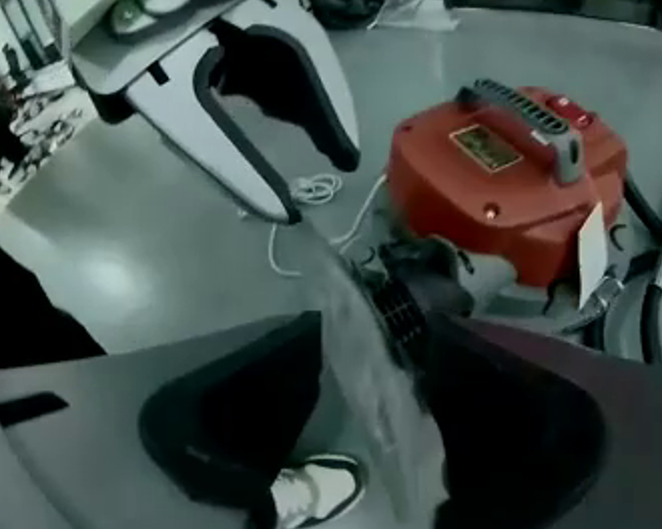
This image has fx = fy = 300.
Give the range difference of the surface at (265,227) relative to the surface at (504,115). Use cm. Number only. 63.3
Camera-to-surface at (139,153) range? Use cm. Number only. 122.9
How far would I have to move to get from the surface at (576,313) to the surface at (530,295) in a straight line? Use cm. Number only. 5.8
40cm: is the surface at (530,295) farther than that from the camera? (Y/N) N
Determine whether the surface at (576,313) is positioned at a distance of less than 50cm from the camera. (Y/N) Y
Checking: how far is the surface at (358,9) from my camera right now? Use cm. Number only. 142.9
